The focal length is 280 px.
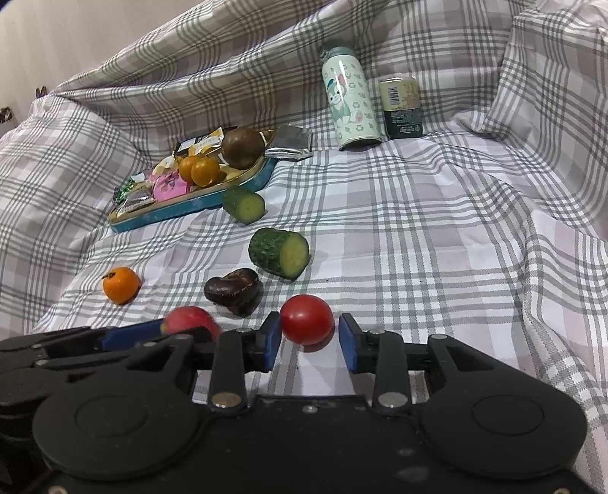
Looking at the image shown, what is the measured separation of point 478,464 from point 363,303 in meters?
0.158

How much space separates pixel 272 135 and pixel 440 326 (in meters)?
0.384

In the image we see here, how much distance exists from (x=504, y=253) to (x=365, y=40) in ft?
1.261

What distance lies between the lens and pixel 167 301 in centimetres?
24.3

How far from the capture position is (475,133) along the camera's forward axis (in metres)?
0.335

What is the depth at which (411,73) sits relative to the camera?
1.162 ft

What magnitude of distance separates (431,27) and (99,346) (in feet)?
1.700

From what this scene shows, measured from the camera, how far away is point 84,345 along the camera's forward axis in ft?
0.454

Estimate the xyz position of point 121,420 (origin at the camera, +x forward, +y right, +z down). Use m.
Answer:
(0.041, -0.039, 0.035)

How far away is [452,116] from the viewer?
0.372m

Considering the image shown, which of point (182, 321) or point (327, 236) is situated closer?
point (182, 321)

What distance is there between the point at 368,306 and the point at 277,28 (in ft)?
1.492

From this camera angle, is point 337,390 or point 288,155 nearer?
point 337,390

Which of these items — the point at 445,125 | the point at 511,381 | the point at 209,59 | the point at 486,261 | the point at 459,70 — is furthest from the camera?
the point at 209,59

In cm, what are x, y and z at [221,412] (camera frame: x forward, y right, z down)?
(5.2, -1.9, 3.5)

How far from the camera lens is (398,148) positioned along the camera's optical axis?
0.347 metres

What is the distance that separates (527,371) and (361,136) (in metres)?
0.332

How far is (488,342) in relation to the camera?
0.142 metres

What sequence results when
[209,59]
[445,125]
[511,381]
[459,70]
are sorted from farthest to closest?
[209,59], [445,125], [459,70], [511,381]

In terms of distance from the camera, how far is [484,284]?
17.3 cm

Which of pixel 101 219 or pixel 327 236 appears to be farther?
pixel 101 219

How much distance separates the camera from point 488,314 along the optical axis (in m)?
0.155

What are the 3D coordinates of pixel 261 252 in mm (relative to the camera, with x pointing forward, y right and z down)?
(218, -39, 2)
